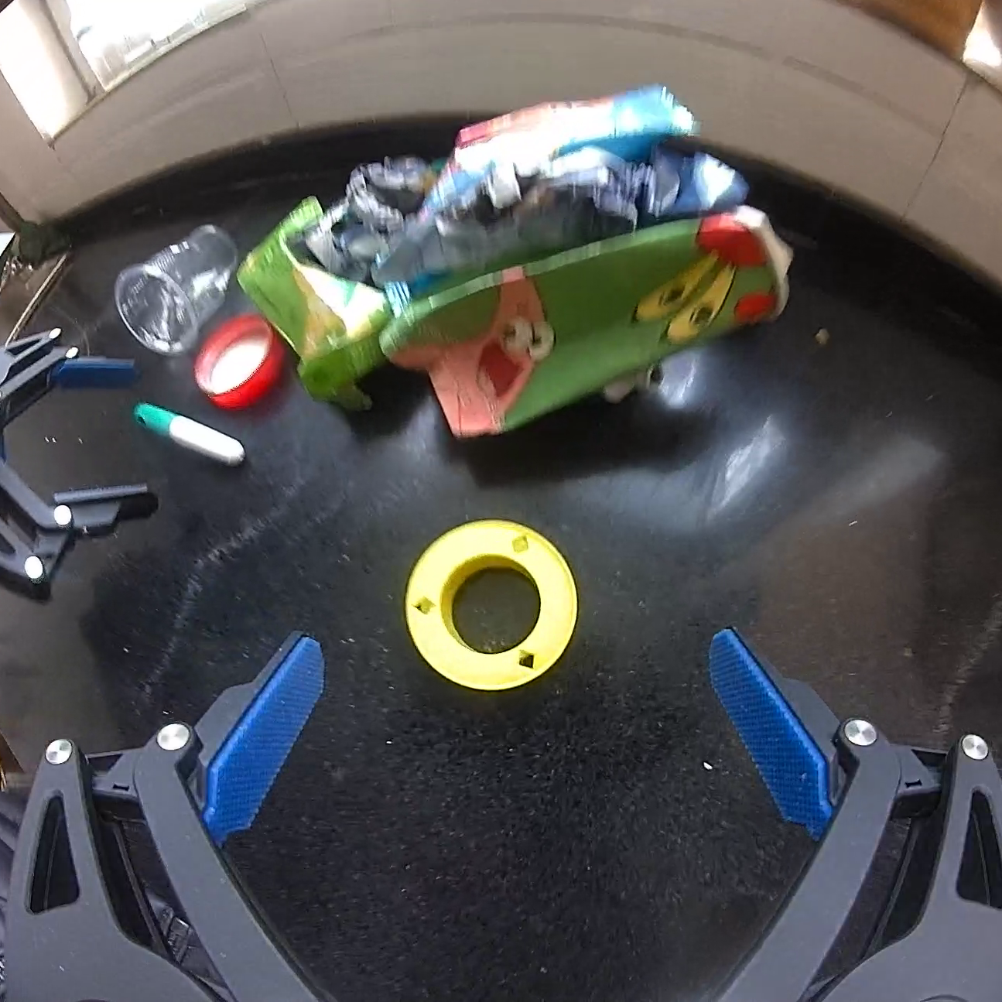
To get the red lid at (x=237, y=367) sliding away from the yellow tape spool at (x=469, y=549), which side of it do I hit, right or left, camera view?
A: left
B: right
B

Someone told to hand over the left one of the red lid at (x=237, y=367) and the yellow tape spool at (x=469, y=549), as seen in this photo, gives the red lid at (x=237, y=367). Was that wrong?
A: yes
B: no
B

